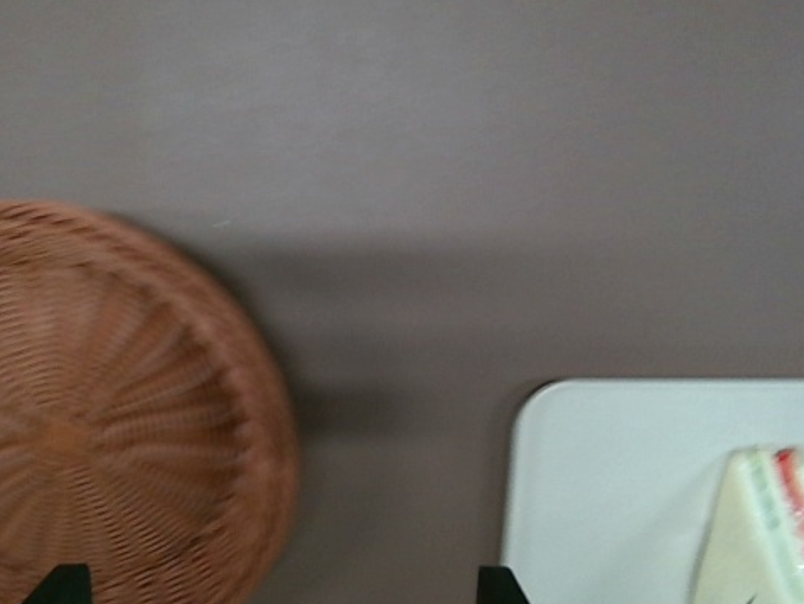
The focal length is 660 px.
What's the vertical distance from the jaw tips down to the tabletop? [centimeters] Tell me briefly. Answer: I'd estimate 25.6 cm.
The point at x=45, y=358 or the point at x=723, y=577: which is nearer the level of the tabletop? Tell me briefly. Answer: The point at x=45, y=358 is lower.
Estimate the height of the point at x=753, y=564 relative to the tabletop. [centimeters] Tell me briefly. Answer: It's 4.6 cm up.
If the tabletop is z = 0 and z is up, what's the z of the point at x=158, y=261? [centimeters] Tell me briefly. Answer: It's 5.0 cm up.
